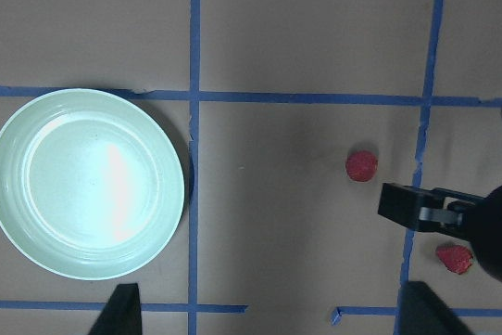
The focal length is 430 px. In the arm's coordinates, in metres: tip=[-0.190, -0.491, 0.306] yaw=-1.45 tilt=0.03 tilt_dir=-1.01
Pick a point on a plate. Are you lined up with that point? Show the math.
Plate: at (85, 175)
Going straight down, the gripper lands at: (247, 171)
Error right in the picture ≈ -0.168 m
Error up in the picture ≈ 0.000 m
Picture right, in the arm's axes = (cos(yaw), sin(yaw)) = (cos(-1.45), sin(-1.45)) = (0.121, -0.993)
Picture up, in the arm's axes = (-sin(yaw), cos(yaw)) = (0.993, 0.121)
Move = error right * picture right + error up * picture up = -0.168 * (0.121, -0.993) + 0.000 * (0.993, 0.121) = (-0.020, 0.167) m
New position = tip + move = (-0.190, -0.491) + (-0.020, 0.167) = (-0.210, -0.324) m
Length of the move = sqrt((-0.020)^2 + 0.167^2) = 0.168 m
Lined up (within 0.02 m)? 0.168 >= 0.02, so no
